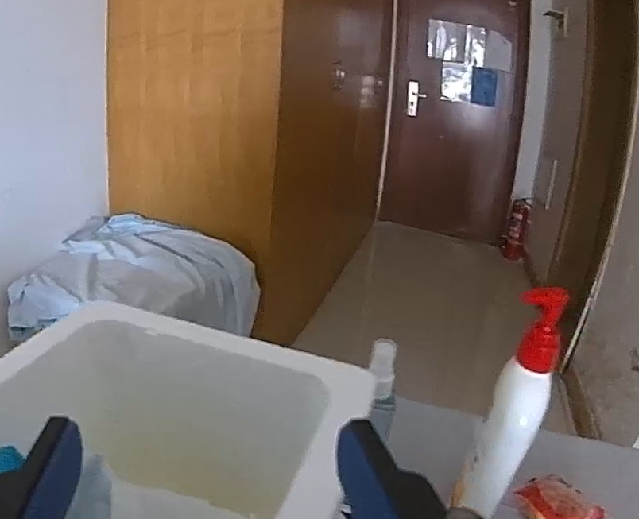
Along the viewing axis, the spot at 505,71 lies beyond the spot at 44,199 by 81.5 inches.
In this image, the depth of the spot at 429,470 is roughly 15.7 inches.
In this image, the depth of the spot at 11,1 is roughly 37.2 inches.
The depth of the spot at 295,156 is 60.3 inches.
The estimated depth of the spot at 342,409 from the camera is 8.5 inches.
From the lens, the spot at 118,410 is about 10.2 inches away.
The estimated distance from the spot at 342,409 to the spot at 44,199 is 52.0 inches.
